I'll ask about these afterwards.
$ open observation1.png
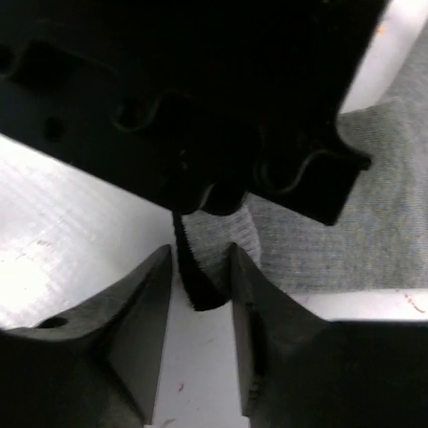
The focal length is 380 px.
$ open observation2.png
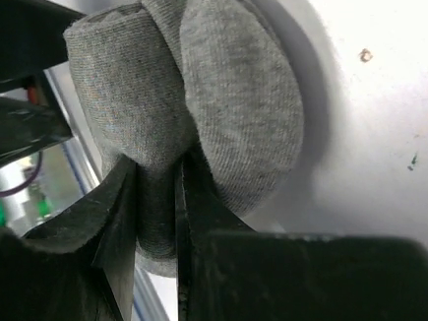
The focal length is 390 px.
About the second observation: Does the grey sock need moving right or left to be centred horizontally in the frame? right
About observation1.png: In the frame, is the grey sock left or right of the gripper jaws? right
